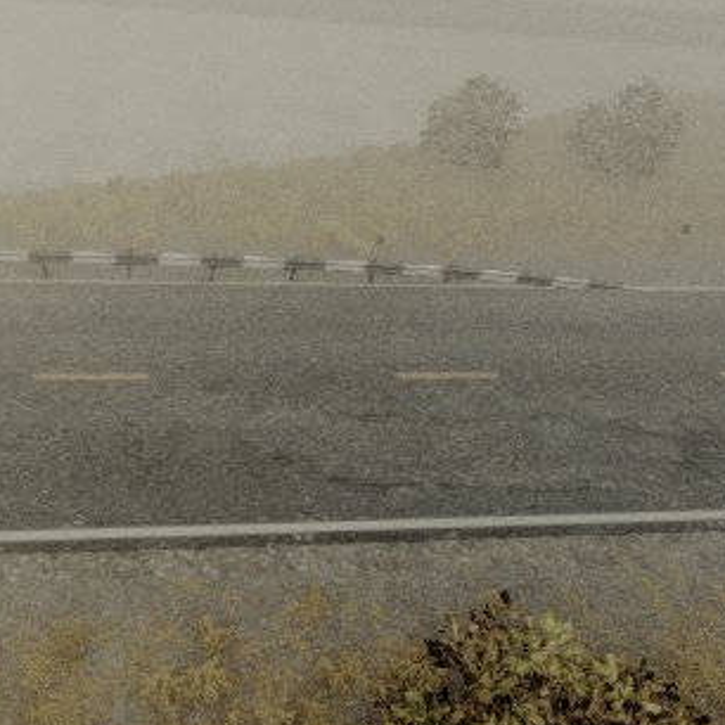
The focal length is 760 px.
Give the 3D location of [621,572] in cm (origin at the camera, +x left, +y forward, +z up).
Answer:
(-407, 1396, -330)

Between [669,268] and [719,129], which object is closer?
[669,268]

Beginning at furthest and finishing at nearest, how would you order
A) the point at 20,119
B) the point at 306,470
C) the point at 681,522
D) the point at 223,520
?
1. the point at 20,119
2. the point at 681,522
3. the point at 306,470
4. the point at 223,520

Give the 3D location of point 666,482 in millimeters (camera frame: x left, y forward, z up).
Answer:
(-5401, 15612, -2054)

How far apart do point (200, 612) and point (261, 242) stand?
1113 cm

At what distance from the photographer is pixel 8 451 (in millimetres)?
12643

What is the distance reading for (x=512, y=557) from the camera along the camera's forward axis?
538 inches

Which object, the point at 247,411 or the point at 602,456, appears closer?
the point at 247,411

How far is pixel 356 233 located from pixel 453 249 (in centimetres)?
272

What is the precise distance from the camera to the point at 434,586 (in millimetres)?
12878

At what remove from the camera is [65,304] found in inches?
636

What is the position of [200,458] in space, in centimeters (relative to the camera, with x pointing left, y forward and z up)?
(293, 1350, -167)

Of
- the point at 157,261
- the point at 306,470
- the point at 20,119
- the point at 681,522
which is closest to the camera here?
the point at 306,470

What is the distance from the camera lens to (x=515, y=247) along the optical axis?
22519 millimetres

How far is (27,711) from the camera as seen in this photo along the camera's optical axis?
956 centimetres

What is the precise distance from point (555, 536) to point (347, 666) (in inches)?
186

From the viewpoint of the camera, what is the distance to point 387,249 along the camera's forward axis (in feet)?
69.3

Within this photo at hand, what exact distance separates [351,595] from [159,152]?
17648 millimetres

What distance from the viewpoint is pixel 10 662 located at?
10.3 m

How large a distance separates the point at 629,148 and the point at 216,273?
1661 cm

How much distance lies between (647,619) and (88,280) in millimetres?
12751

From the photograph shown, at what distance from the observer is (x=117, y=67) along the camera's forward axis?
103 ft

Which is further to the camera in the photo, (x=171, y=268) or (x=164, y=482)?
(x=171, y=268)
